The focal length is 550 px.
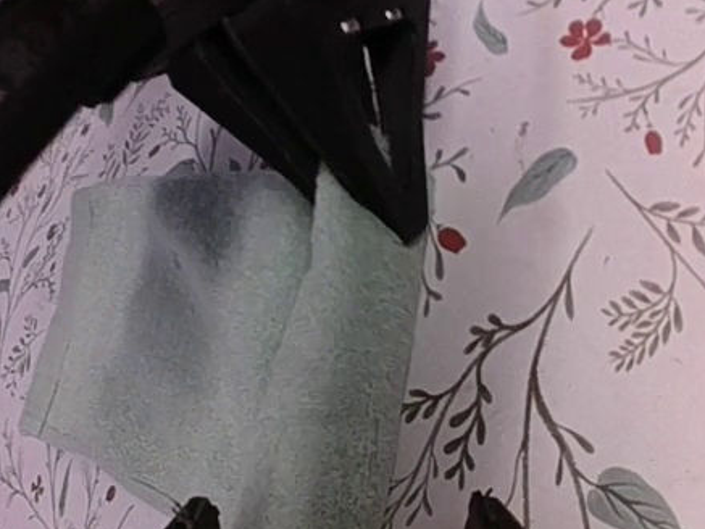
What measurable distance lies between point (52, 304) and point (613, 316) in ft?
0.94

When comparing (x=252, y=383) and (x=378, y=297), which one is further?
(x=252, y=383)

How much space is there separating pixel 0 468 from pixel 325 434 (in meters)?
0.26

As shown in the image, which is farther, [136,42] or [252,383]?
[252,383]

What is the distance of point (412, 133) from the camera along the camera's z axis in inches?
6.10

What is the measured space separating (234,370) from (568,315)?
4.37 inches

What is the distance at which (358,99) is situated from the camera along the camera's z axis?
13.0 centimetres

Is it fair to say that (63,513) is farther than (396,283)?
Yes

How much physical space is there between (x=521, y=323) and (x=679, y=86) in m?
0.09

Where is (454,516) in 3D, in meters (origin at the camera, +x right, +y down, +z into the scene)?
(0.028, 0.070, 0.139)

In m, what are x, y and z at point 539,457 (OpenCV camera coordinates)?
(0.049, 0.051, 0.134)

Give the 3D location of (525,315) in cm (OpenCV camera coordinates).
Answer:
(4.9, 1.4, 15.0)

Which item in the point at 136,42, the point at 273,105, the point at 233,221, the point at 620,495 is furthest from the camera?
the point at 233,221

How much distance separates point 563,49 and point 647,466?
0.446 feet

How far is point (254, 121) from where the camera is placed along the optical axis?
141 mm

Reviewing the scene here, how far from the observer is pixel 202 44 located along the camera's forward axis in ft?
0.42

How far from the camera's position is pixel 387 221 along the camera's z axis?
0.496 feet

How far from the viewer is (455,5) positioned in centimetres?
20.4

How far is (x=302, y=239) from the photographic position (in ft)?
0.59

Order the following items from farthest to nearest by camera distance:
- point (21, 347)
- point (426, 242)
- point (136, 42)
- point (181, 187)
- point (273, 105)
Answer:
point (21, 347), point (181, 187), point (426, 242), point (273, 105), point (136, 42)

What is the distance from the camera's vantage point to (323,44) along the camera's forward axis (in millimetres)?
115

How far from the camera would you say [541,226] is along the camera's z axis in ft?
0.51

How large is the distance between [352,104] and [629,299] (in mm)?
89
